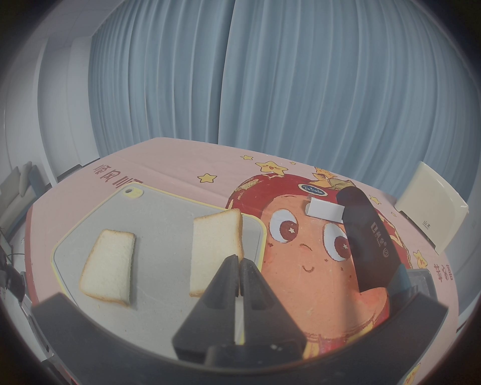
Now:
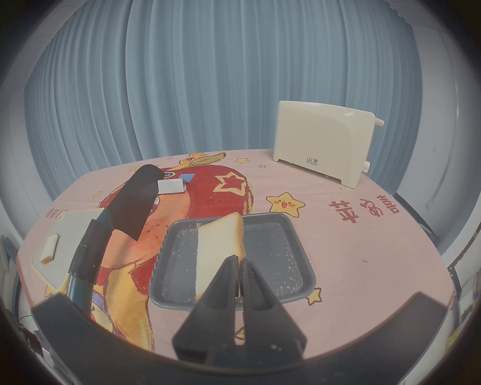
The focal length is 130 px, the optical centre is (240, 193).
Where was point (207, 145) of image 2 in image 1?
[289, 151]
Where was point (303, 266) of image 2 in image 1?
out of view
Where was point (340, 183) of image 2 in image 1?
[434, 248]
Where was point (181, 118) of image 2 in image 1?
[275, 116]
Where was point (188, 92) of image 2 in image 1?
[292, 93]
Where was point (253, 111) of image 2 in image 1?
[349, 136]
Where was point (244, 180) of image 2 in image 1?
[394, 229]
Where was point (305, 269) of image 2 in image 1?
out of view
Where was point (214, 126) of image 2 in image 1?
[308, 136]
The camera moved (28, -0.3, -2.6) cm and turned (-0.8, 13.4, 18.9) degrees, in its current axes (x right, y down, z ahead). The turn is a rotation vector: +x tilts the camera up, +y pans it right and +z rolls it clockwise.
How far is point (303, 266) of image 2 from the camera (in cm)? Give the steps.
In image 1: out of view, so can't triangulate
Estimated depth: about 11.1 cm
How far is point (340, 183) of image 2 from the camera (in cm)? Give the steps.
In image 1: (434, 248)
Lens distortion: too large to triangulate
Estimated depth: about 24.9 cm
